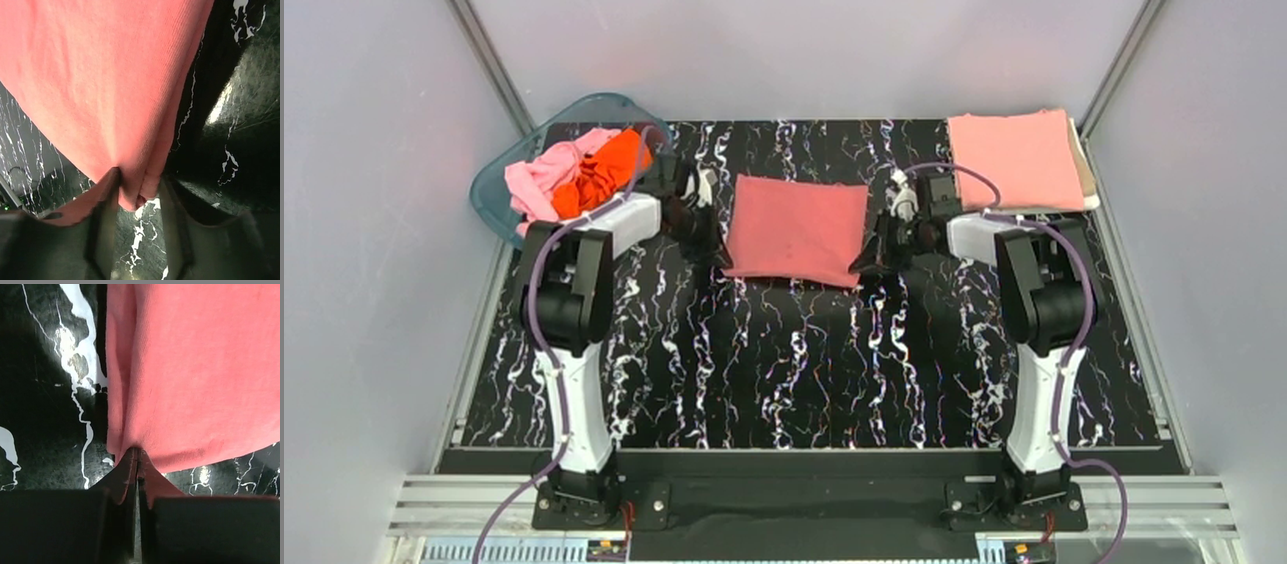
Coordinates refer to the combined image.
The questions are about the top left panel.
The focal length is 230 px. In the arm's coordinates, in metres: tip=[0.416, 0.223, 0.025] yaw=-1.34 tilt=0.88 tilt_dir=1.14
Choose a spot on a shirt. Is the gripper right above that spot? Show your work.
Shirt: pixel (98, 82)
Spot straight below the gripper: (138, 172)
Offset right in the picture ≈ -0.032 m
Offset up in the picture ≈ 0.055 m
Picture right, in the arm's axes = (cos(yaw), sin(yaw)) = (cos(-1.34), sin(-1.34)) = (0.229, -0.973)
Picture up, in the arm's axes = (-sin(yaw), cos(yaw)) = (0.973, 0.229)
Move = offset right × picture right + offset up × picture up = -0.032 × (0.229, -0.973) + 0.055 × (0.973, 0.229) = (0.046, 0.044) m
Target = tip + move = (0.416, 0.223) + (0.046, 0.044) = (0.462, 0.267) m
Distance to move = √(0.046² + 0.044²) = 0.064 m
Lined up (within 0.02 m)? 0.064 ≥ 0.02, so no
